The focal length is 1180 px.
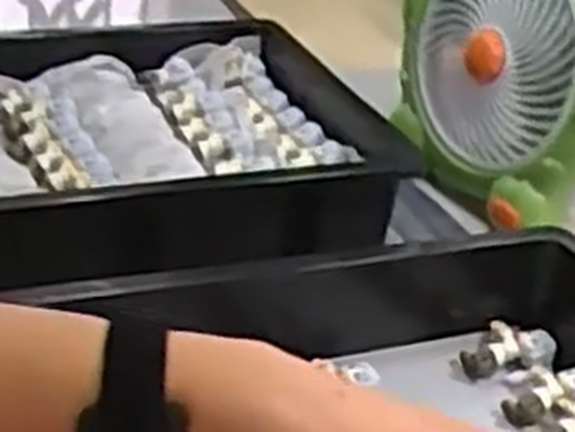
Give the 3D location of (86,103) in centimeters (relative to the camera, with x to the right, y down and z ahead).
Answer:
(-18.6, -10.5, 109.3)

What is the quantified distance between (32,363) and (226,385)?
70mm

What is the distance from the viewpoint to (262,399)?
38.1 centimetres

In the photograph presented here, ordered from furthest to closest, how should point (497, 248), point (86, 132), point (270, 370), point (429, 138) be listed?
1. point (429, 138)
2. point (86, 132)
3. point (497, 248)
4. point (270, 370)

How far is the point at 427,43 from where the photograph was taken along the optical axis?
111.7 centimetres

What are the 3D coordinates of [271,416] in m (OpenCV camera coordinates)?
(-0.005, 0.065, 0.381)

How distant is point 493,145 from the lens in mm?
1065

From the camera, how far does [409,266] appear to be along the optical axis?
2.741ft

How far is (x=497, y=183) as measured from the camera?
1.006 meters

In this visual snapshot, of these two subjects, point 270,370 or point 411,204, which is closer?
point 270,370

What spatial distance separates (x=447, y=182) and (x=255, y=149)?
0.190 metres

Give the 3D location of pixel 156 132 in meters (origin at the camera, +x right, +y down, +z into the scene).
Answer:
(-0.111, -0.071, 0.996)

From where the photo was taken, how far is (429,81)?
3.660 ft

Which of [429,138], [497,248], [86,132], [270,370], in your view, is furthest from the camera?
[429,138]

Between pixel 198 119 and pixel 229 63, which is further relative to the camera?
pixel 229 63

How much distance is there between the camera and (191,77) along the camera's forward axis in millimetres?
1167

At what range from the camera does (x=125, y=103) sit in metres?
1.070

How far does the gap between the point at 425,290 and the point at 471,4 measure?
0.338m

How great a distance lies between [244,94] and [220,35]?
88 millimetres

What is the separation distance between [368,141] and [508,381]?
304 mm

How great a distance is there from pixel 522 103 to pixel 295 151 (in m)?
0.194

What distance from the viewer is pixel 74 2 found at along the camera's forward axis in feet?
7.277

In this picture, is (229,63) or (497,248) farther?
(229,63)
